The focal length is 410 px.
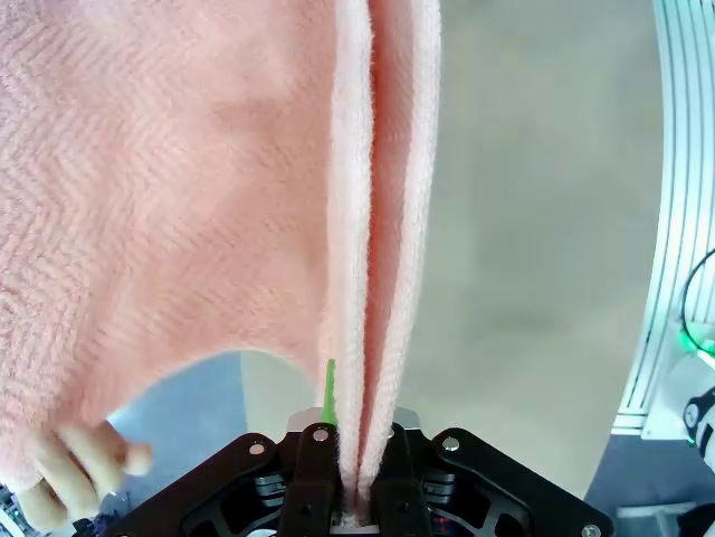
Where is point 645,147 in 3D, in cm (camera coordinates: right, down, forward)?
(36.4, -16.1, 40.0)

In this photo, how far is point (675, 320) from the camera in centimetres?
54.9

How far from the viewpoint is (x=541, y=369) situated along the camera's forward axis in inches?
19.96

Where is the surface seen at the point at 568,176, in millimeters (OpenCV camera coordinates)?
(261, -122, 442)

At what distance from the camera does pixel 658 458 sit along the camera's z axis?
53.45 inches

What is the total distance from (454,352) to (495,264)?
135mm

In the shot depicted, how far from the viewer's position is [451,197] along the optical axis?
1.613 ft

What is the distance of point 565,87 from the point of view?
0.416m

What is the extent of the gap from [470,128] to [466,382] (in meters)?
0.340

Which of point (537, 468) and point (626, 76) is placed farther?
point (537, 468)

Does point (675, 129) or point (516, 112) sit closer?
point (516, 112)

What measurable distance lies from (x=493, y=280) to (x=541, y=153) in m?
0.172

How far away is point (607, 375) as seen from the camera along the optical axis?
479 millimetres

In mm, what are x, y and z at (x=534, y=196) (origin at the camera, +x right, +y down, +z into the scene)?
(220, -97, 461)

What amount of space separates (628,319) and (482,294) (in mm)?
210

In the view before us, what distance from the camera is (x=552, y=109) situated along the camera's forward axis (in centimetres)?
42.8

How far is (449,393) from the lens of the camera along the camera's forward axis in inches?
21.80

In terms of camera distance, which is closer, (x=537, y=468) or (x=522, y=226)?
(x=522, y=226)

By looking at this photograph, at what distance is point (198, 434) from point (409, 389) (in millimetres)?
1853

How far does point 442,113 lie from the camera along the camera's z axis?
0.470 metres

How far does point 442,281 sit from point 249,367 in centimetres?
34.8
